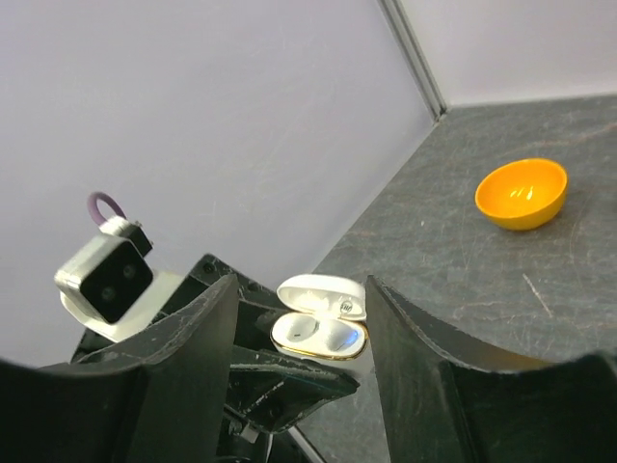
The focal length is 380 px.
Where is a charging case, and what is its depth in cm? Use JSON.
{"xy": [324, 332], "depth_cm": 18.6}
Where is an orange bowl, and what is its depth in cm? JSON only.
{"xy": [522, 195], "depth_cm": 52.9}
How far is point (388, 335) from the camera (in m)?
0.111
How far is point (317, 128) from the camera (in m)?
0.764
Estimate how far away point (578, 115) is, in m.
0.612
